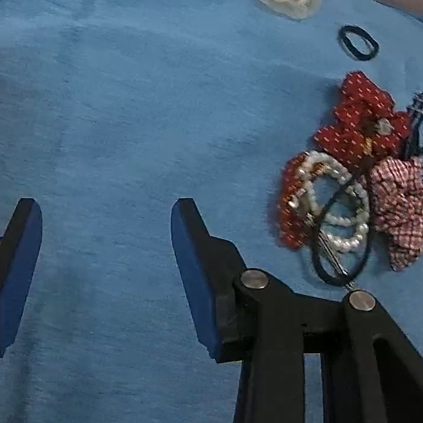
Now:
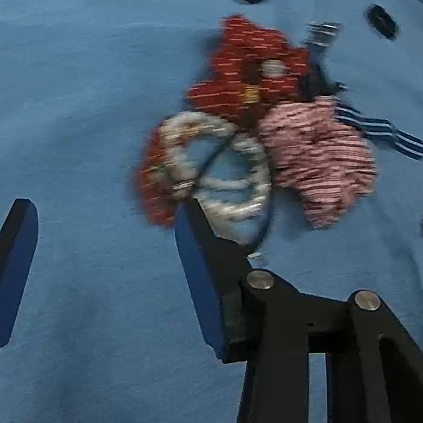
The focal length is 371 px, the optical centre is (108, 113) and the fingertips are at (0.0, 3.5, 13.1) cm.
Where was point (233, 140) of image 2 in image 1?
[348, 183]
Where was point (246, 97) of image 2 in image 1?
[362, 148]
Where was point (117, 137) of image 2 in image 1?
[260, 164]
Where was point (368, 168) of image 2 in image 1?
out of view
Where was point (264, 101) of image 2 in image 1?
[373, 154]
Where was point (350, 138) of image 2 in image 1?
out of view
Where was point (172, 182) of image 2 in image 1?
[303, 212]
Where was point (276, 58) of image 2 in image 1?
[386, 117]
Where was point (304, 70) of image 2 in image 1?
[405, 132]
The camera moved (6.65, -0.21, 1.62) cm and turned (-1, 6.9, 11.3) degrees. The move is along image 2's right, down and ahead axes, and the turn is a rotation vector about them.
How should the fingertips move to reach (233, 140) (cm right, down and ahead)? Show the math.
In image 1: (348, 183)
Lens distortion: too large to triangulate
Depth by eye ~ 21.9 cm
Right of the camera ~ 7.8 cm
Down from the camera ~ 1.7 cm
From the fingertips = (right, down, depth) - fingertips = (7.8, 1.7, 21.9) - (0.0, 3.5, 13.1) = (7.8, -1.8, 8.8) cm
Is that point where the fingertips would close? no
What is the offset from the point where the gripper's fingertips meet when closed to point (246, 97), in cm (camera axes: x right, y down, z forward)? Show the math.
In image 1: (362, 148)
Lens distortion: too large to triangulate
Depth by eye ~ 21.6 cm
Right of the camera ~ 8.5 cm
Down from the camera ~ -0.9 cm
From the fingertips = (right, down, depth) - fingertips = (8.5, -0.9, 21.6) - (0.0, 3.5, 13.1) = (8.5, -4.4, 8.5) cm
Is that point where the fingertips would close? no
